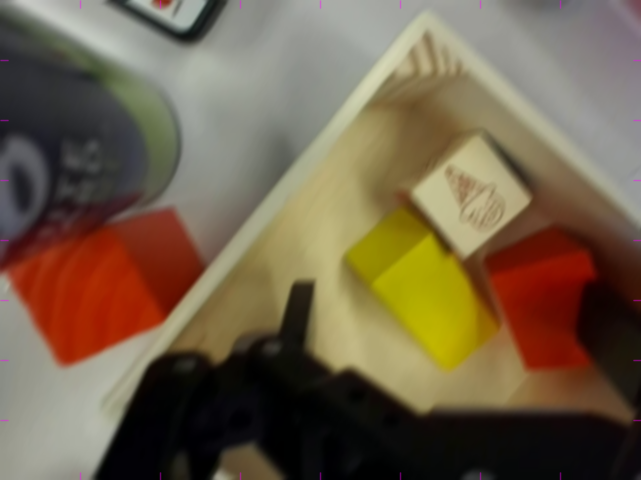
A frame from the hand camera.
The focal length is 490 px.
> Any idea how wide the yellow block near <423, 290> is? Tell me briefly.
The width of the yellow block near <423, 290> is 2.7 cm.
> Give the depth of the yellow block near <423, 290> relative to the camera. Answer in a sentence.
The picture puts the yellow block near <423, 290> at a depth of 16.1 cm.
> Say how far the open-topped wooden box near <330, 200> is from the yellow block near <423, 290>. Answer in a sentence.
The real-world distance between the open-topped wooden box near <330, 200> and the yellow block near <423, 290> is approximately 4.7 cm.
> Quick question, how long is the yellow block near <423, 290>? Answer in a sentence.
In the real world, the longest dimension of the yellow block near <423, 290> is about 5.5 cm.
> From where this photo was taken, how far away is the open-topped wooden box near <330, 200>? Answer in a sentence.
Judging by eye, the open-topped wooden box near <330, 200> is 17.7 cm from the camera.
